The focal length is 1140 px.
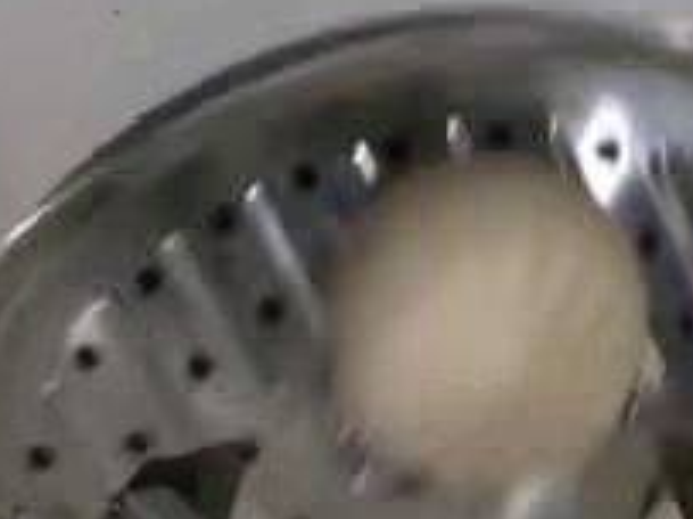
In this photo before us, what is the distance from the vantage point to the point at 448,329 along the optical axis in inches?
9.23

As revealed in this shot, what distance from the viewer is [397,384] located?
24.1 cm

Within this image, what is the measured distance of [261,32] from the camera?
41.7 centimetres

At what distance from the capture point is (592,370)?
0.817ft

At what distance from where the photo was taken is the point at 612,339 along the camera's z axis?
0.831ft

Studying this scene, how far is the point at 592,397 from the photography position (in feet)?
0.84

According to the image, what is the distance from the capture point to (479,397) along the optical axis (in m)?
0.23

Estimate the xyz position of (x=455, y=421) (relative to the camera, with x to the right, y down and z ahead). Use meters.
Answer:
(0.024, 0.034, 0.242)

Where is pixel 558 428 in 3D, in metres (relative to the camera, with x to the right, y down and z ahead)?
(0.047, 0.037, 0.251)

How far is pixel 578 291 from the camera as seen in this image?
23.8 centimetres

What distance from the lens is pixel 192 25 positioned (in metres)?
0.41
